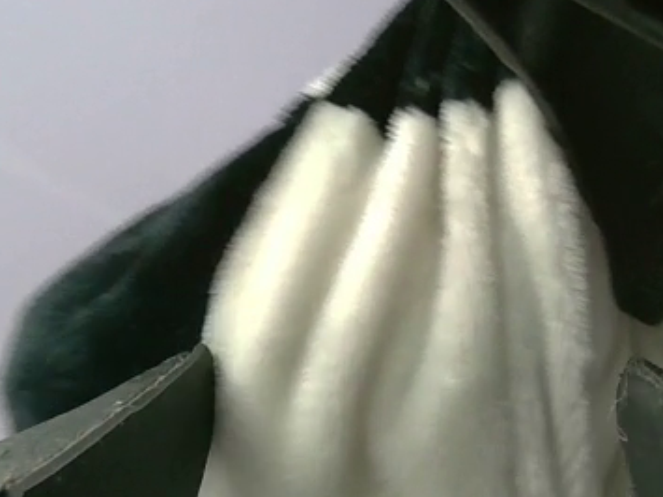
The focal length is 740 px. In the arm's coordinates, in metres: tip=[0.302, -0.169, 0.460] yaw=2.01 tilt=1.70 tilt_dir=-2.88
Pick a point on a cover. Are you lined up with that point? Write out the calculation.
Cover: pixel (400, 393)
Where the gripper would land if lowered straight down: (427, 369)
Gap right in the image ≈ -0.003 m
Gap up in the image ≈ -0.006 m
Image right, in the arm's axes = (cos(yaw), sin(yaw)) = (cos(2.01), sin(2.01)) = (-0.425, 0.905)
Image up, in the arm's axes = (-sin(yaw), cos(yaw)) = (-0.905, -0.425)
Move = gap right · image right + gap up · image up = -0.003 · (-0.425, 0.905) + (-0.006) · (-0.905, -0.425) = (0.007, 0.000) m
Target = tip + move = (0.302, -0.169) + (0.007, 0.000) = (0.309, -0.169) m
Length of the move = √(0.007² + 0.000²) = 0.007 m
Lined up (within 0.02 m)? 0.007 < 0.02, so yes
